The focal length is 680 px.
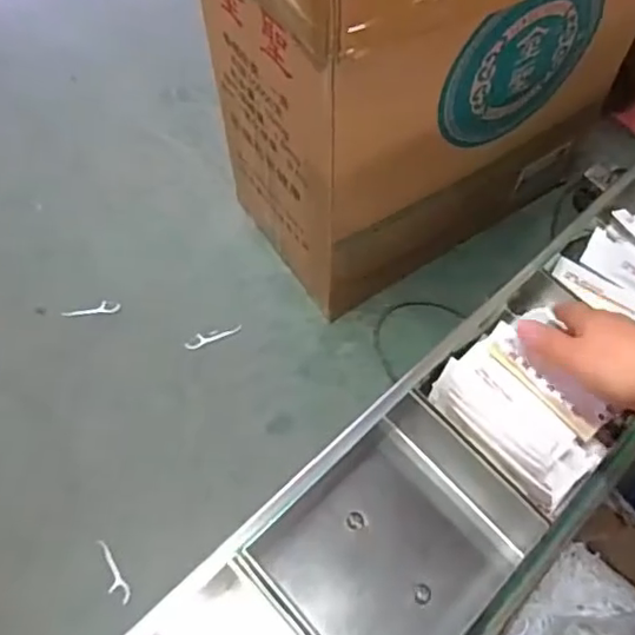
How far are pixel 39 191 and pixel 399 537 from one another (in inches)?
31.64

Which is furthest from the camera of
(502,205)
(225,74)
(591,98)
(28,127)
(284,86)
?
(28,127)

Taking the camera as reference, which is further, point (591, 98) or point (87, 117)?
point (87, 117)

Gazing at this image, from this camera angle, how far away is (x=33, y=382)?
909mm

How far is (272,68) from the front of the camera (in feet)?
2.157

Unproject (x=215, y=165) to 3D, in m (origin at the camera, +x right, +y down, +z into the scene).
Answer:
(-0.159, -0.242, 1.087)

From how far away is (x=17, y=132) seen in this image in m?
1.139

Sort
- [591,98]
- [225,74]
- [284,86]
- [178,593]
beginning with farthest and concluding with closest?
[591,98]
[225,74]
[284,86]
[178,593]

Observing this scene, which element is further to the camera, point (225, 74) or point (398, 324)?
point (398, 324)

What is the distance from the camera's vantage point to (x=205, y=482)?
857mm

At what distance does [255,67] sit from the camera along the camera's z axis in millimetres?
699

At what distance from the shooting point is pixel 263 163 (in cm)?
82.4

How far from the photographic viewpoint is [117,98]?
3.828 ft

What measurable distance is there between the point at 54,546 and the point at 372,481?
45.3cm

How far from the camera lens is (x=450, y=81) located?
64.8cm

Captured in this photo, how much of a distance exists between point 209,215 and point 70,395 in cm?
31.8

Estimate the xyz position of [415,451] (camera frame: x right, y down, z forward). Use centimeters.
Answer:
(7.9, 10.6, 54.8)

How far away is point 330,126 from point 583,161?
0.667m

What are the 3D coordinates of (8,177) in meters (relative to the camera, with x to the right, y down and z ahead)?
(-0.462, -0.215, 1.082)

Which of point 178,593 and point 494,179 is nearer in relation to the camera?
point 178,593

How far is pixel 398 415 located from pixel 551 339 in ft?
0.518

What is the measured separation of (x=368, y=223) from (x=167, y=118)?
517 mm

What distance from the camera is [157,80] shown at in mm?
1185
